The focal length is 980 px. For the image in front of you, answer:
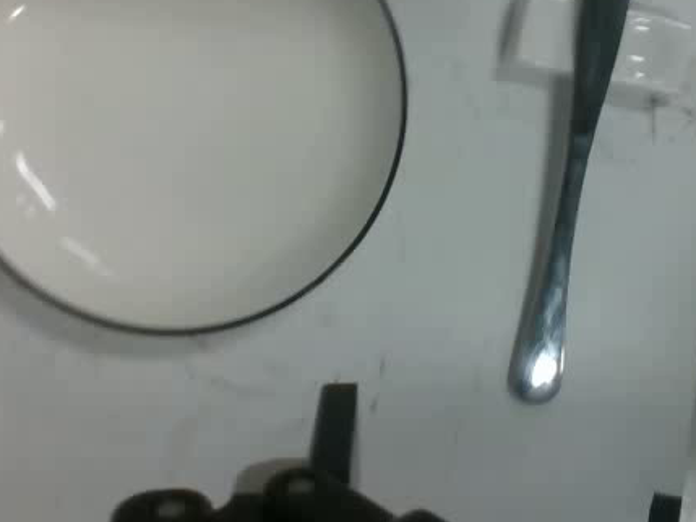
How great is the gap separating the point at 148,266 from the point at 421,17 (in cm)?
15.3

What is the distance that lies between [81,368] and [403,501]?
0.480ft

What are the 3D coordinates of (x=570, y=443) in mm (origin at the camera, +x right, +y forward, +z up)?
(97, 427, -80)

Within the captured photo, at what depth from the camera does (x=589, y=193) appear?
0.415 meters

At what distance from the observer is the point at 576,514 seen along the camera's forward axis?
1.412 ft

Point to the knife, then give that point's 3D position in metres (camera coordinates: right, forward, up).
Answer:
(583, 124), at (0.098, 0.405, 0.058)

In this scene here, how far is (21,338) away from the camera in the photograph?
41.2 centimetres

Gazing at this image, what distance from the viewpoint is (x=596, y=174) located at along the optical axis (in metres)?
0.415

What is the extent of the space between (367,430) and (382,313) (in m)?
0.051

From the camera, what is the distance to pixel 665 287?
1.381 feet

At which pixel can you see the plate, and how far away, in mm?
(171,91), 402 mm

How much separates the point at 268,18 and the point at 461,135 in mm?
93

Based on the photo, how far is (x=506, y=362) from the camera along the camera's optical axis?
16.60 inches

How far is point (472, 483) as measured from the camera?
42.7 cm

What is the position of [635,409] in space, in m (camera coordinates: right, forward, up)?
(0.126, 0.426, -0.065)

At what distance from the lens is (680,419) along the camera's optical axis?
428 millimetres
